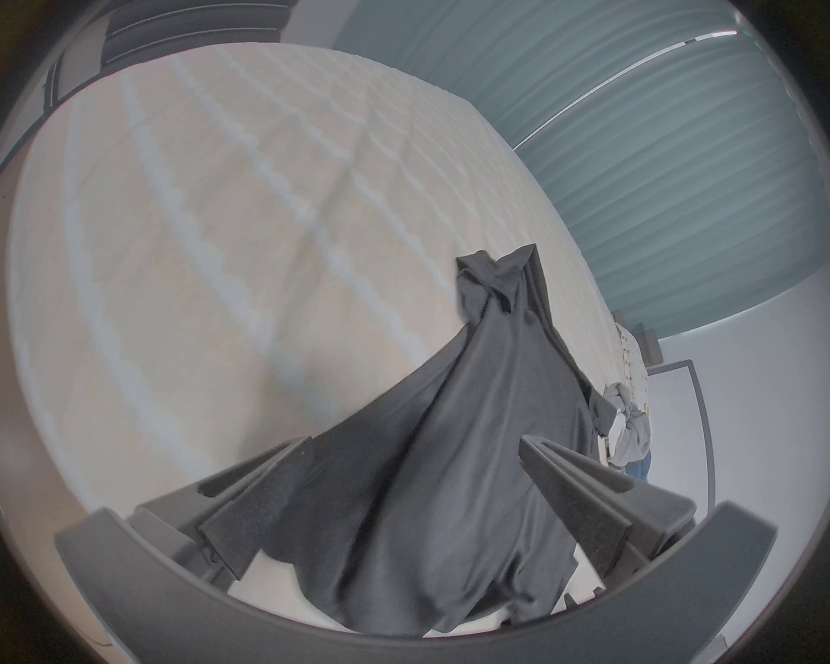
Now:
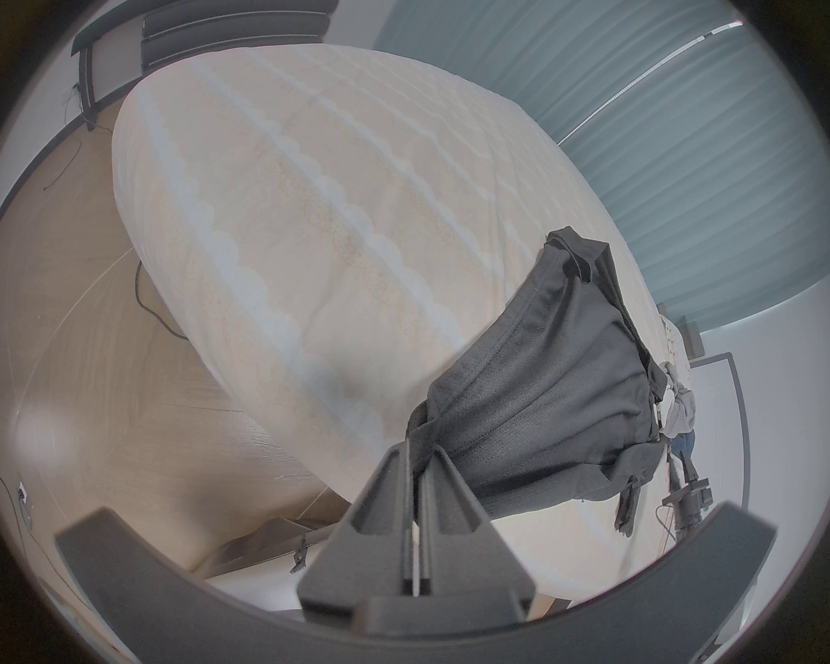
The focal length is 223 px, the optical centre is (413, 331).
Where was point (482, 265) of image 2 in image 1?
[236, 326]
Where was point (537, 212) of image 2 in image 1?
[415, 218]
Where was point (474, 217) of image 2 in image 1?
[256, 247]
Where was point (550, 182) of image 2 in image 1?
[471, 180]
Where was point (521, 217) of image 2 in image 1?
[370, 230]
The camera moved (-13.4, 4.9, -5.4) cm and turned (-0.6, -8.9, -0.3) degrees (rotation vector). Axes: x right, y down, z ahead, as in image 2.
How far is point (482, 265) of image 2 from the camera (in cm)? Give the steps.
Match in image 1: (236, 326)
Lens distortion: too large to triangulate
Depth by eye: about 16.9 cm
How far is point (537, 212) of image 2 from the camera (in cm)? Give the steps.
Match in image 1: (415, 218)
Lens distortion: too large to triangulate
Depth by eye: about 26.0 cm
